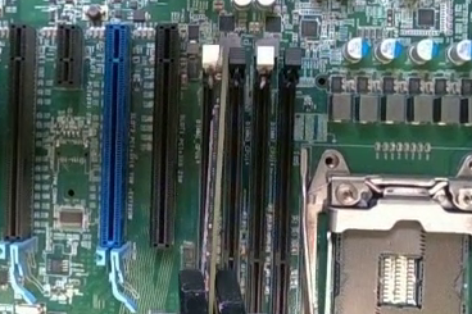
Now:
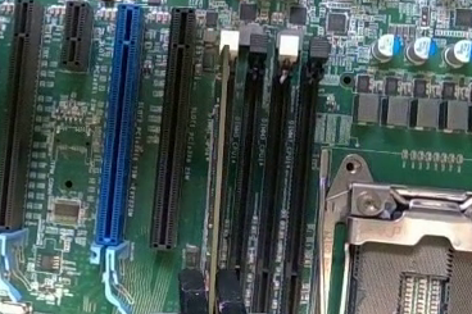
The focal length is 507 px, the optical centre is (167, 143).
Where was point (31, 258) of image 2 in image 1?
[42, 263]
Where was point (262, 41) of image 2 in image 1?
[240, 53]
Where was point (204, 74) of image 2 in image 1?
[190, 84]
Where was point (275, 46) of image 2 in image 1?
[253, 55]
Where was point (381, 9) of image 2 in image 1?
[350, 13]
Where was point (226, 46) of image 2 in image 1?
[208, 60]
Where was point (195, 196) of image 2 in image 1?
[189, 197]
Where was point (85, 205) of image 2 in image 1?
[88, 211]
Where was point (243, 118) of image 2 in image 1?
[228, 123]
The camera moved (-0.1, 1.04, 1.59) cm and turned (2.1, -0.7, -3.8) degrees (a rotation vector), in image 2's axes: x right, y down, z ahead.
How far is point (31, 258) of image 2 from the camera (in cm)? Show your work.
In image 1: (42, 263)
Lens distortion: small
With the camera's turn undone = (42, 263) rotated by (-2.1, 0.7, 3.8) degrees = (39, 274)
Disparity in y = 274 - 258 = 16 px
Pixels from centre = 274 - 143 = 131 px
Depth = (focal length × move down - pixels from centre × move ahead) / disparity = (507 × 1.04 - 131 × 1.59) / 16 = (527.28 - 208.29) / 16 = 318.99 / 16 = 19.9 cm
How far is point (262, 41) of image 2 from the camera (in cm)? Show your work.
In image 1: (240, 53)
Lens distortion: small
With the camera's turn undone = (240, 53) rotated by (-2.1, 0.7, 3.8) degrees = (251, 77)
Disparity in y = 77 - 41 = 36 px
Pixels from centre = 77 - 143 = -66 px
Depth = (focal length × move down - pixels from centre × move ahead) / disparity = (507 × 1.04 - (-66) × 1.59) / 36 = (527.28 - (-104.94)) / 36 = 632.22 / 36 = 17.6 cm
